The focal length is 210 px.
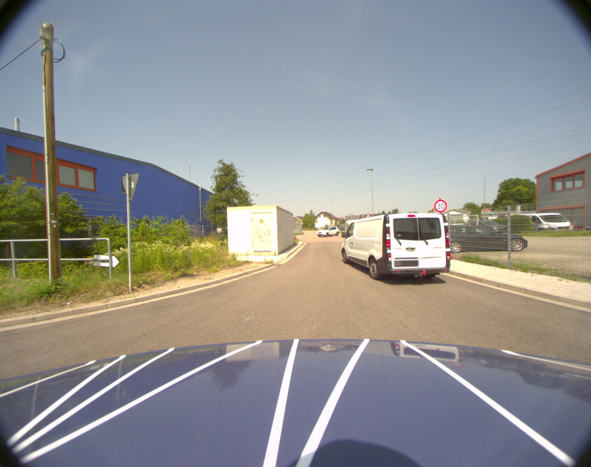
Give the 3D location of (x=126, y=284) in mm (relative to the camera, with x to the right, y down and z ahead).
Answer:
(-4628, 1325, 5650)

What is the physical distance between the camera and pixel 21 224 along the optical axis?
358 inches

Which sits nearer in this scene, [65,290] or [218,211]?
[65,290]

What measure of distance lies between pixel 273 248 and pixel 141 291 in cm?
694

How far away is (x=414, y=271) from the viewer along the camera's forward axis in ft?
16.0

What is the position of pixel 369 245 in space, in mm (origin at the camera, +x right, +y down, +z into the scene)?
(2264, 294, 6467)

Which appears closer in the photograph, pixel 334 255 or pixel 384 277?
pixel 384 277

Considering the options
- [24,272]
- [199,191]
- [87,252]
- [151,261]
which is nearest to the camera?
[151,261]

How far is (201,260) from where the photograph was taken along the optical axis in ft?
28.7

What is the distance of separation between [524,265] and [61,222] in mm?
20450

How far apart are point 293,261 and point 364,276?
4.61 meters

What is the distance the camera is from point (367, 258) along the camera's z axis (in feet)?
21.7

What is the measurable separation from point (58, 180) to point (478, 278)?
21.4 metres

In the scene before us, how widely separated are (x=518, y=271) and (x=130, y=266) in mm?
12770

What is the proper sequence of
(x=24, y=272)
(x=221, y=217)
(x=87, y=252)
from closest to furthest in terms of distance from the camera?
(x=24, y=272) < (x=87, y=252) < (x=221, y=217)

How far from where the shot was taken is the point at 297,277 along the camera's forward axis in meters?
7.52

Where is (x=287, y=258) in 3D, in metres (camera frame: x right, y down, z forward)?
(-0.55, 1.32, 12.06)

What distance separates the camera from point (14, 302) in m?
4.53

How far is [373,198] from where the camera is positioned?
21641 mm

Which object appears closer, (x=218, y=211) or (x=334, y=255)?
(x=334, y=255)

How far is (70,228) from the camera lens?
416 inches

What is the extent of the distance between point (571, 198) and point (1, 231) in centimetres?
4068

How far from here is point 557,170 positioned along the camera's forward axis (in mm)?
21492
